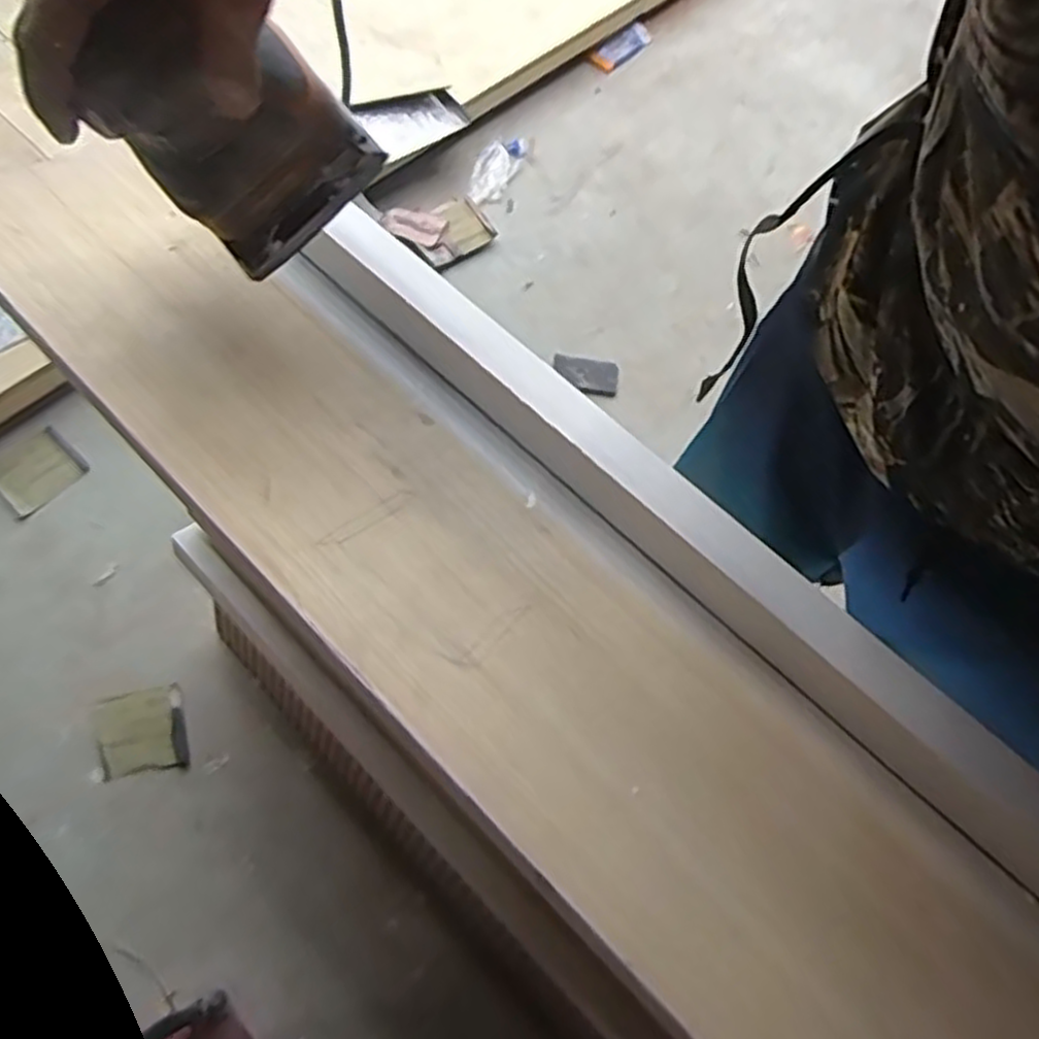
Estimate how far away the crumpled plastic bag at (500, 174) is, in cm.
156.4
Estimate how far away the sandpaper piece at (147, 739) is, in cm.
105.1
